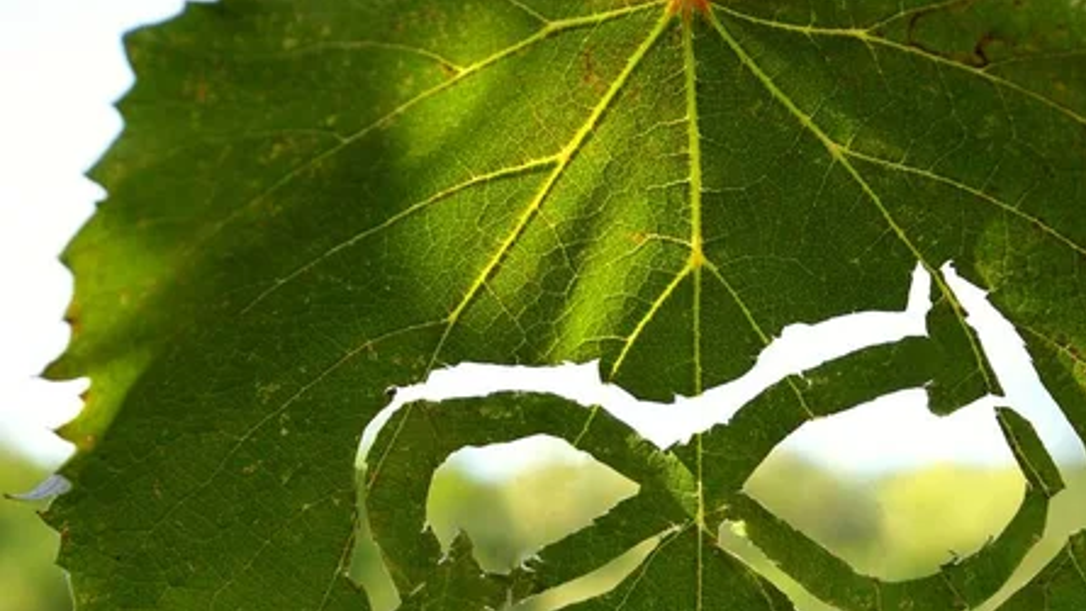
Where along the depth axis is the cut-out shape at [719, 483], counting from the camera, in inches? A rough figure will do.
It's roughly 10 inches from the lens.

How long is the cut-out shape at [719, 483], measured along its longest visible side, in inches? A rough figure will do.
Around 3 inches, longest side.

